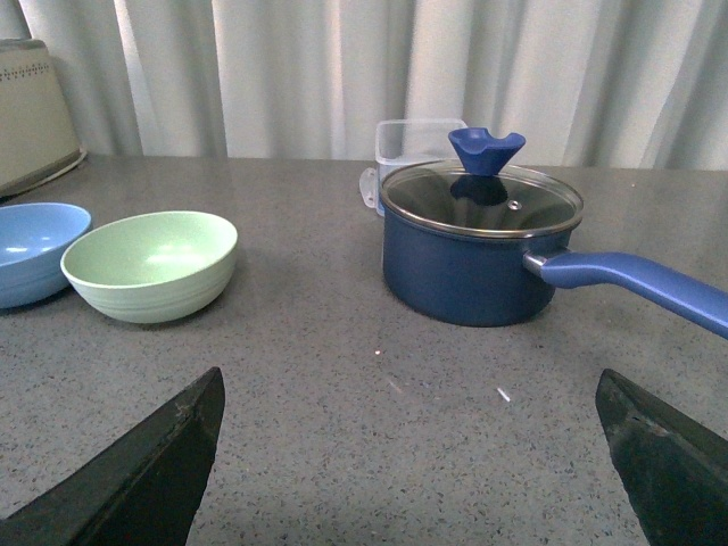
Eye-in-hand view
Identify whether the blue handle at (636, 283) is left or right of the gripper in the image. right
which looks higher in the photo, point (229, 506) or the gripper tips the gripper tips
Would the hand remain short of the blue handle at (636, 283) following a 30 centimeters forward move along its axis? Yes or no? no
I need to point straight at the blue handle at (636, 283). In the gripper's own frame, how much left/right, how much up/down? 15.0 centimeters right, 6.4 centimeters down
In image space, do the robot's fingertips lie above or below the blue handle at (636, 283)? below
